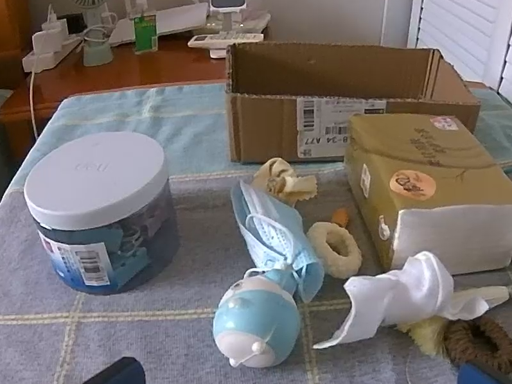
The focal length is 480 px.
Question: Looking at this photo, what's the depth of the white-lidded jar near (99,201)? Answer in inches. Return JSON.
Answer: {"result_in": 10.3}

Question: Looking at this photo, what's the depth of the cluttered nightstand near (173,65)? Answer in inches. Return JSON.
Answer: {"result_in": 30.5}

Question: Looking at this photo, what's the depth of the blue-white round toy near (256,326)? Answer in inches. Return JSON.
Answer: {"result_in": 9.3}

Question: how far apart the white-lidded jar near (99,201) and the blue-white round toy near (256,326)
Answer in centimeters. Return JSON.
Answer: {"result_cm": 11.9}

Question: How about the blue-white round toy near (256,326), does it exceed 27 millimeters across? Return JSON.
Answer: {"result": true}

